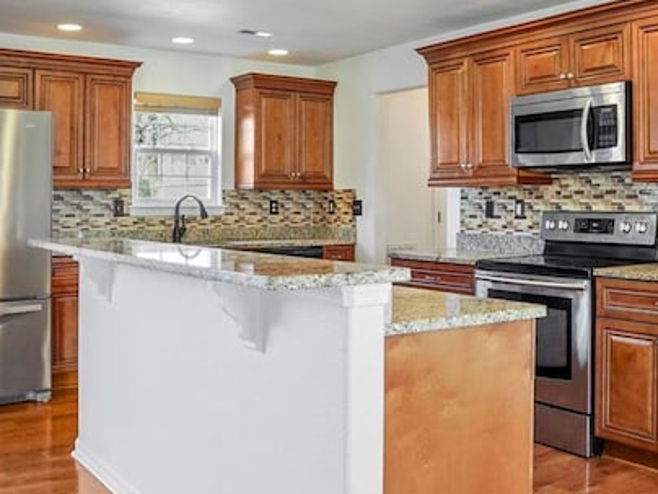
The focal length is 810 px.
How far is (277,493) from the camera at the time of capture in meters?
2.32

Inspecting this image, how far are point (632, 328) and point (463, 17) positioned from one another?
2.31 m

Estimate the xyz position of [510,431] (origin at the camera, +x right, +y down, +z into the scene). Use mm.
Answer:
(551, 558, 2461)

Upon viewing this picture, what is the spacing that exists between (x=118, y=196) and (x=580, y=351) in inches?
144

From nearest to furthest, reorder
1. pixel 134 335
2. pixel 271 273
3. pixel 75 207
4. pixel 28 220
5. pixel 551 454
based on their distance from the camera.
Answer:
pixel 271 273
pixel 134 335
pixel 551 454
pixel 28 220
pixel 75 207

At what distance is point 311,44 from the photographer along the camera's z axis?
595cm

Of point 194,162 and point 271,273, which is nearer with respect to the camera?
point 271,273

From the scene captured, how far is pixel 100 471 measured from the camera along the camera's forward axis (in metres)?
3.57

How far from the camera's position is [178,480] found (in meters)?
2.91

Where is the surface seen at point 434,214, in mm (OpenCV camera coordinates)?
(927, -288, 7120)

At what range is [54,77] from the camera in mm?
5449

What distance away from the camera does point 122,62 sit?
223 inches

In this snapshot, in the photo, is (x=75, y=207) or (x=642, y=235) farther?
(x=75, y=207)

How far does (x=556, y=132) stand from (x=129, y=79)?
306 cm

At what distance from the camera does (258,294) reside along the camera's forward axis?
7.55 feet

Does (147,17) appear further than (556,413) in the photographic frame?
Yes

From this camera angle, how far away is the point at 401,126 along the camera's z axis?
6.67 m

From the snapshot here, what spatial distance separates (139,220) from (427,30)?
101 inches

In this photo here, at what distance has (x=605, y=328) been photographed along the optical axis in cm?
376

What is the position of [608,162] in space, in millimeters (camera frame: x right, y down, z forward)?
(1405, -426, 4034)

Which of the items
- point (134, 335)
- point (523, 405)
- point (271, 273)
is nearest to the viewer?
point (271, 273)

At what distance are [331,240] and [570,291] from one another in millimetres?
3155

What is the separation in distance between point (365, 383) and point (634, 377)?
2.06 meters
